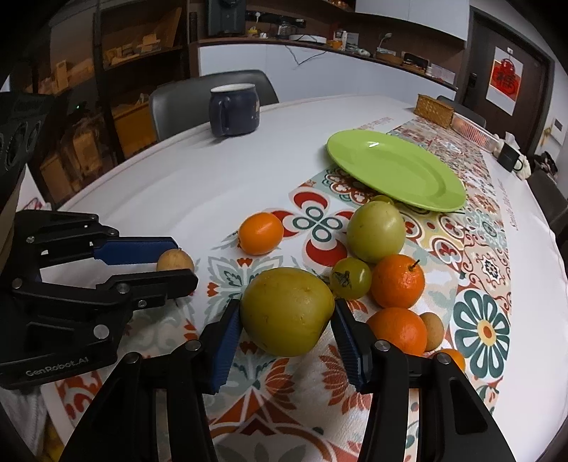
Q1. Suppose you stand behind the camera facing the same way. Which shoulder, left or right, is the green plate near 389,164 farther from?
[1] right [2] left
A1. [2]

Q2. Suppose a sheet of paper hides the photo's right half. Would most of the green plate near 389,164 be hidden?
[1] no [2] yes
A2. [2]

Q3. A robot ignoring depth compares the image sizes of the green fruit near 287,307 and the tangerine near 261,233. Would it overestimate or underestimate the true size of the tangerine near 261,233 relative to the green fruit near 287,307?
[1] underestimate [2] overestimate
A3. [1]

